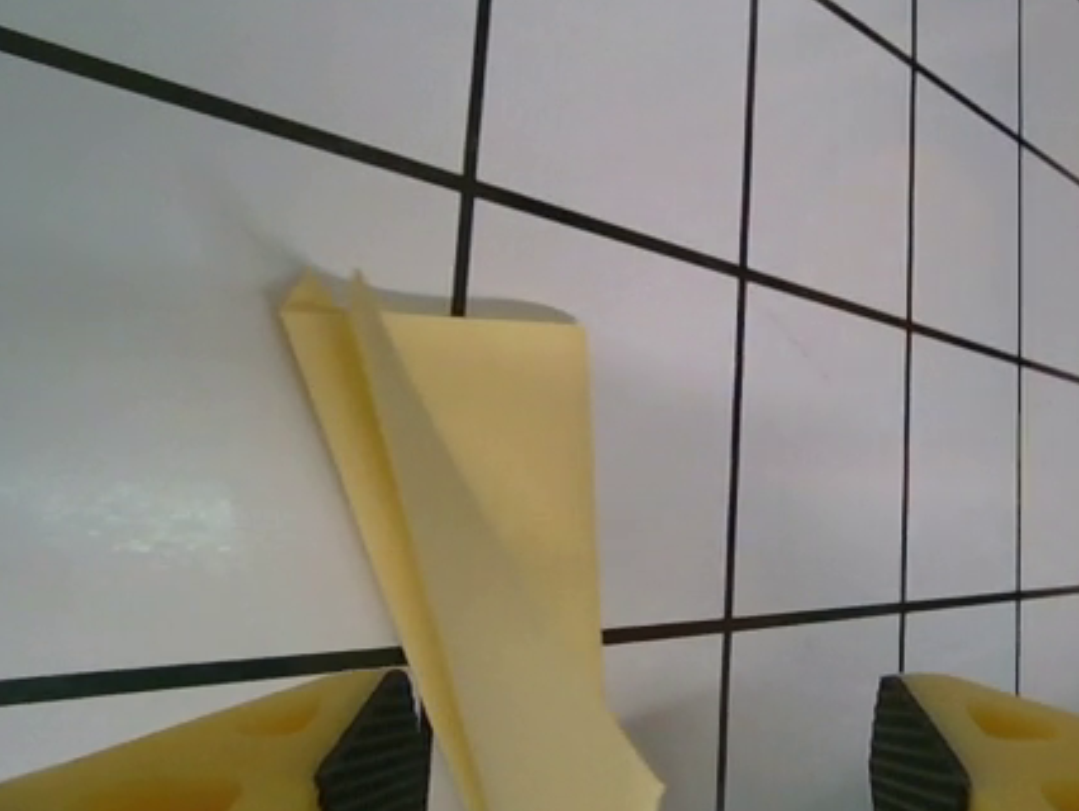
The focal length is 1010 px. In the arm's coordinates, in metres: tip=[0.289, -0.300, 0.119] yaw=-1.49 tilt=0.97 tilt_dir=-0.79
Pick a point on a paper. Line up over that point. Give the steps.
Paper: pixel (452, 421)
Spot straight below the gripper: (148, 599)
Gap right in the picture ≈ 0.060 m
Gap up in the picture ≈ 0.031 m
Picture right, in the arm's axes = (cos(yaw), sin(yaw)) = (cos(-1.49), sin(-1.49)) = (0.081, -0.997)
Picture up, in the arm's axes = (-sin(yaw), cos(yaw)) = (0.997, 0.081)
Move = gap right × picture right + gap up × picture up = 0.060 × (0.081, -0.997) + 0.031 × (0.997, 0.081) = (0.036, -0.057) m
Goal = tip + move = (0.289, -0.300) + (0.036, -0.057) = (0.325, -0.357) m
Length of the move = √(0.036² + (-0.057)²) = 0.067 m
Lined up already (within 0.02 m)? 0.067 ≥ 0.02, so no
